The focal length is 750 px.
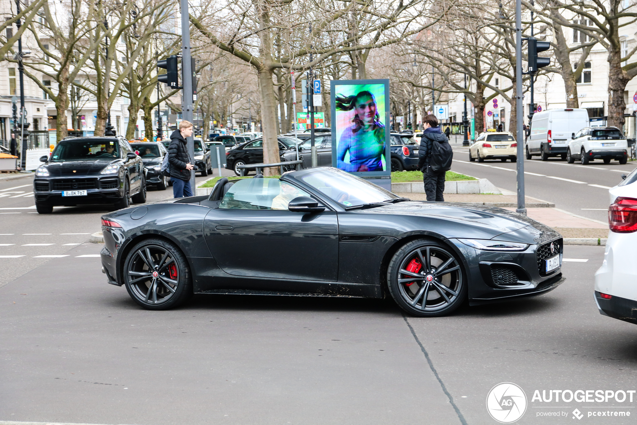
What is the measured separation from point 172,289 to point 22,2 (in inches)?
1544

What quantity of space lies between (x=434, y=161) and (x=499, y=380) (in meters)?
8.12

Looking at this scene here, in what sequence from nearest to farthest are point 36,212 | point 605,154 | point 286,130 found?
point 36,212
point 605,154
point 286,130

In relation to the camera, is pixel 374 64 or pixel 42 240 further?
pixel 374 64

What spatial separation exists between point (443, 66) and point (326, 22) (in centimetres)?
2806

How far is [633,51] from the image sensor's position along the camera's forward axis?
3838 cm

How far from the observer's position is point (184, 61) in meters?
15.2

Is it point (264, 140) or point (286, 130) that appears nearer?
point (264, 140)

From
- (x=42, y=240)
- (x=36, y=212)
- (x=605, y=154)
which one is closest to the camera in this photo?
(x=42, y=240)

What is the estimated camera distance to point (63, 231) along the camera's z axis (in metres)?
13.5

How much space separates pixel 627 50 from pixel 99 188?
54.8 meters

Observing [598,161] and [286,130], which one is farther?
[286,130]

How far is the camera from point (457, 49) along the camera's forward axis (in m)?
53.9

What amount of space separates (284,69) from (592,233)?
19750 millimetres

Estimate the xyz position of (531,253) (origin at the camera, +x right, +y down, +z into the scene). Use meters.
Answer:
(1.72, 0.33, 6.02)

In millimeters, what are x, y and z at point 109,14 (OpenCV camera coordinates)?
(-11362, -10742, 40469)

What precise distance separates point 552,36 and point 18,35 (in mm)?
43407

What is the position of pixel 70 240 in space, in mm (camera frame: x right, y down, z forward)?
(-4061, 463, 12188)

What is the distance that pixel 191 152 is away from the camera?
46.2 feet

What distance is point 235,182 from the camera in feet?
23.1

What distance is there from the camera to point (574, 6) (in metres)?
57.2

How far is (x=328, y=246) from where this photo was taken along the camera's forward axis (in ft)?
20.8

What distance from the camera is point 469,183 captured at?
1838cm
